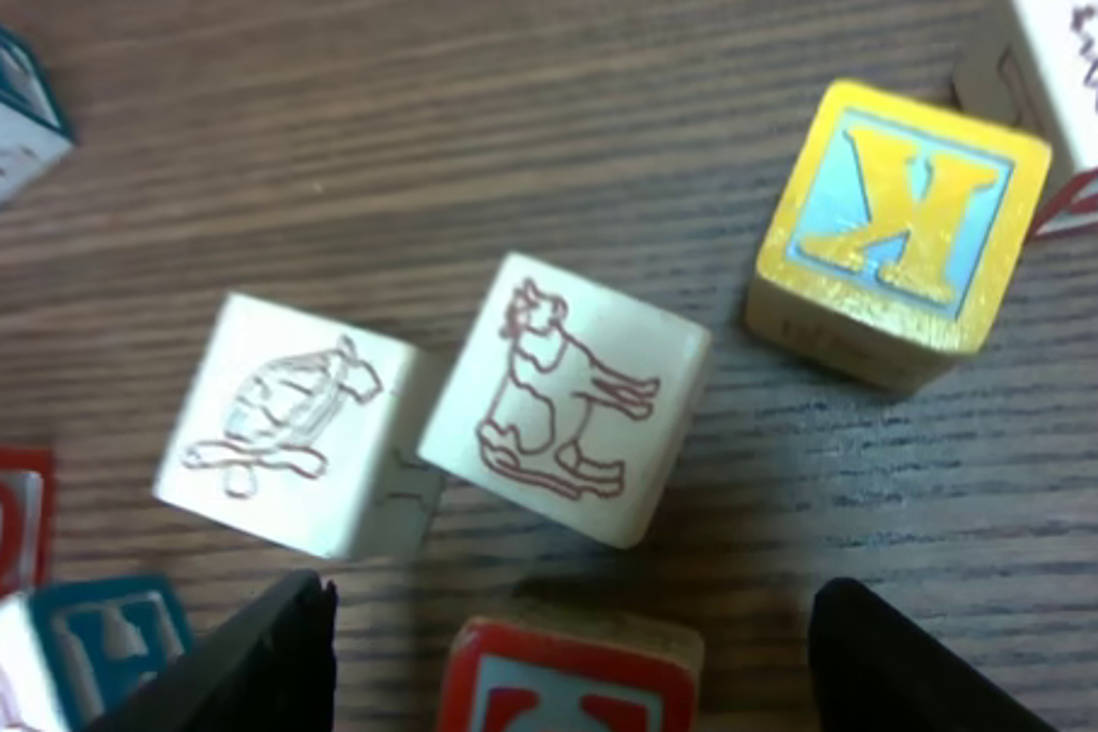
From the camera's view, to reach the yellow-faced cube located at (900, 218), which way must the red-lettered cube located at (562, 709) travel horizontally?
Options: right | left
right

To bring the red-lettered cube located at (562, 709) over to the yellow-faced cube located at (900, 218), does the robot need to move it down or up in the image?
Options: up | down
up

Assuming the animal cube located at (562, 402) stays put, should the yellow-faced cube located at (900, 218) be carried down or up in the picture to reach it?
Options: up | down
down

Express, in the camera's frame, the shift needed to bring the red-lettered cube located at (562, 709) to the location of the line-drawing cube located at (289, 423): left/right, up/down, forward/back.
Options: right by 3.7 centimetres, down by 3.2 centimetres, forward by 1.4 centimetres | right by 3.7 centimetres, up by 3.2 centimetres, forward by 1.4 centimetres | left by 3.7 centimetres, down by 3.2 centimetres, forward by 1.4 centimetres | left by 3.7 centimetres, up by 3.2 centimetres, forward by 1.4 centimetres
left by 3.7 centimetres, up by 3.2 centimetres, forward by 1.4 centimetres

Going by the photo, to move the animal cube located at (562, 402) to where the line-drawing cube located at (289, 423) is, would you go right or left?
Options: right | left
left

